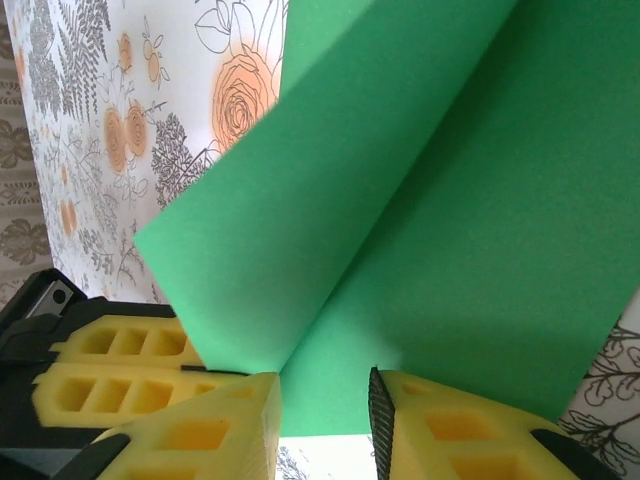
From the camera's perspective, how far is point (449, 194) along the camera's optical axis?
0.260ft

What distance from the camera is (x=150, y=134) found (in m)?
0.196

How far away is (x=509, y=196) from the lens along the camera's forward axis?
71 millimetres

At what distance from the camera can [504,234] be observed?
73 mm

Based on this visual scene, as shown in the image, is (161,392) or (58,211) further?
(58,211)

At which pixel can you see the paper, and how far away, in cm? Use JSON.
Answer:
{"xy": [451, 201], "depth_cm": 7.9}

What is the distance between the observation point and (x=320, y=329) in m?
0.113

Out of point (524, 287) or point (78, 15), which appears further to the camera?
point (78, 15)

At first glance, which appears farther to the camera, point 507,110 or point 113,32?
point 113,32

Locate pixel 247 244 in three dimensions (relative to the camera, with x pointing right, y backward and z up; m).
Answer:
(-0.014, -0.074, -0.001)

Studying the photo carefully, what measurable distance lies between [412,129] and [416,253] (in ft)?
0.094

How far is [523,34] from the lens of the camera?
66 millimetres

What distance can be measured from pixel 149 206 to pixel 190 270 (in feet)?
0.506

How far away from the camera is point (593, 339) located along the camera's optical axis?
66 millimetres

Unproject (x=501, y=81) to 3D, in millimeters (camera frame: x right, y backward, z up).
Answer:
(32, -69, 28)

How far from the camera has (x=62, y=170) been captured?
0.373 metres

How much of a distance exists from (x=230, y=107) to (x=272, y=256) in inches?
3.19

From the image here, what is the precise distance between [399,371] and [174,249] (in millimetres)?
54
